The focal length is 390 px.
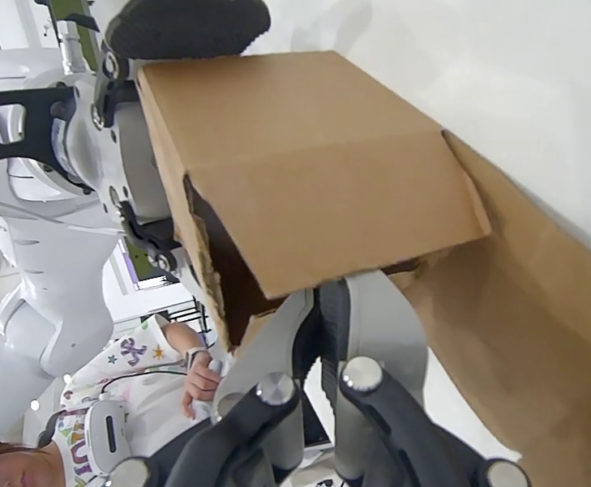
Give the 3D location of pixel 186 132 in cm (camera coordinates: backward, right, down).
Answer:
(-11.5, -3.1, -3.1)

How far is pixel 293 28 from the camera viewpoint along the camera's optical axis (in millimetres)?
206

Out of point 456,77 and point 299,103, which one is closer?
point 456,77

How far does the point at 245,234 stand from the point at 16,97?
194 mm

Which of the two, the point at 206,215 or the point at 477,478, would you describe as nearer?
the point at 477,478

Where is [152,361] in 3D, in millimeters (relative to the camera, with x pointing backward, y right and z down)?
(-912, -333, 271)

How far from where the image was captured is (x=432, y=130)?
119mm

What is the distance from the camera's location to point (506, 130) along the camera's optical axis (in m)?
0.10

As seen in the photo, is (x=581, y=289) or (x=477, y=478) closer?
(x=477, y=478)

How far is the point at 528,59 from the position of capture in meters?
0.09

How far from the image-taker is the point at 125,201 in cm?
19.7

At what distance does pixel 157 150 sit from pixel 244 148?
0.150 feet

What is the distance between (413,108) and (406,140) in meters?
0.02

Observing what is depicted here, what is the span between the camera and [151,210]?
0.20m

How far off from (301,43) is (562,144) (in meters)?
0.15

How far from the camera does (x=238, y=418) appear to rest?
0.256 ft

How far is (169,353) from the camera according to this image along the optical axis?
0.92m

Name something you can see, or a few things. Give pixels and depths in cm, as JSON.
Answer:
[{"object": "carton", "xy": [308, 160], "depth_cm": 10.9}]
